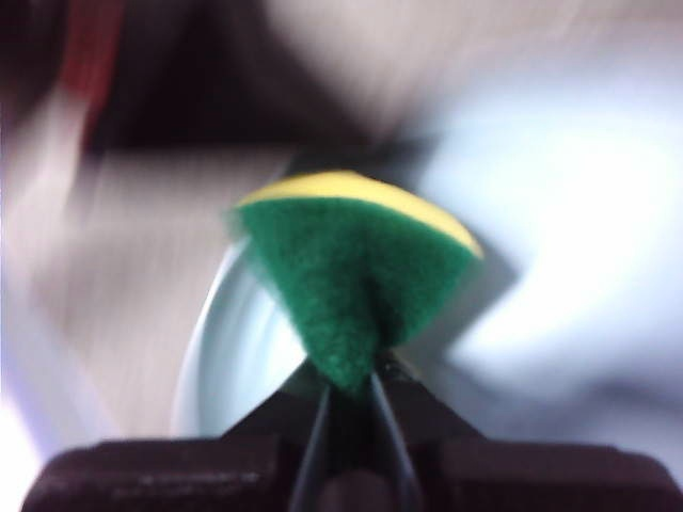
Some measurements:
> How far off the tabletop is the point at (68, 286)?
0.0 cm
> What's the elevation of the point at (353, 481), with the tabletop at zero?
17.2 cm
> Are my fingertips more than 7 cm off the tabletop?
Yep
